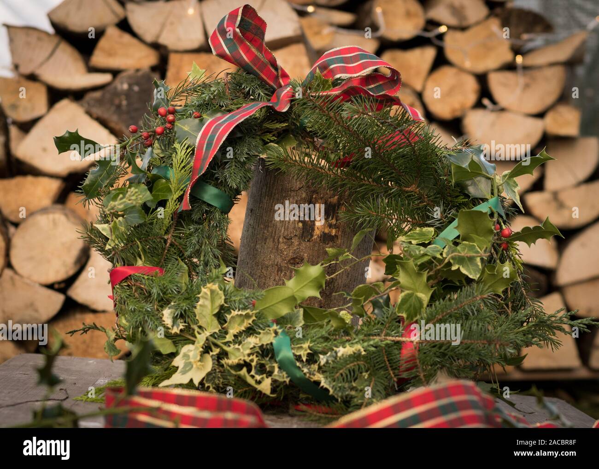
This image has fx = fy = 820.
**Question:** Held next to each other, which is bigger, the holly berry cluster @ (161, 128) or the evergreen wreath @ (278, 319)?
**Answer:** I'd go with the evergreen wreath.

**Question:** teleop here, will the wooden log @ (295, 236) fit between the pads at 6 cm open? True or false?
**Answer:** false

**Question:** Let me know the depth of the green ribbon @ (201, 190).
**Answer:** The green ribbon @ (201, 190) sits about 71.4 cm away.

